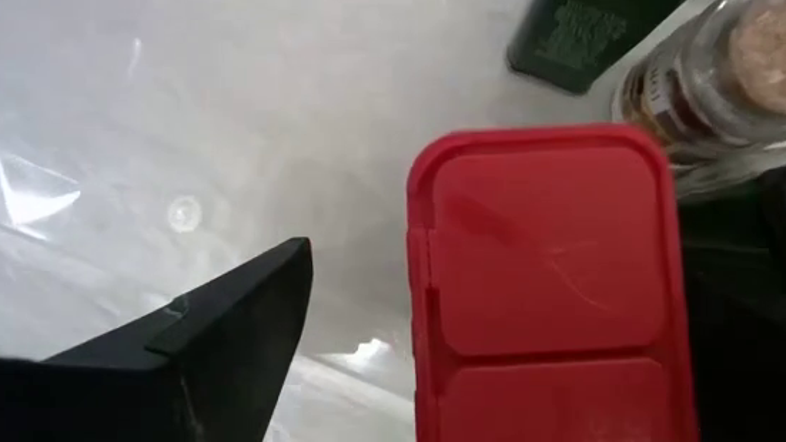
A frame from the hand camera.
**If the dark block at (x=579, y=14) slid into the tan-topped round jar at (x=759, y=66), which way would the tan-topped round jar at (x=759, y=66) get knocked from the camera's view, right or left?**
Right

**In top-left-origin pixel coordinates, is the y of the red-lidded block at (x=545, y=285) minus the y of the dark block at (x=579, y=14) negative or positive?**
Positive

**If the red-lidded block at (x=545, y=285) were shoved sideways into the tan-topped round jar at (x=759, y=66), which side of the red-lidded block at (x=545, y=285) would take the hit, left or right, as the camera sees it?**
Right

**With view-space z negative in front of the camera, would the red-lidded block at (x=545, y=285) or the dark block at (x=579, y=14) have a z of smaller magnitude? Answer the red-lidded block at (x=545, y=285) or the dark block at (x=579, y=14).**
The red-lidded block

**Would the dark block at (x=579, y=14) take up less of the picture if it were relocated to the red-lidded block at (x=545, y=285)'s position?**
No

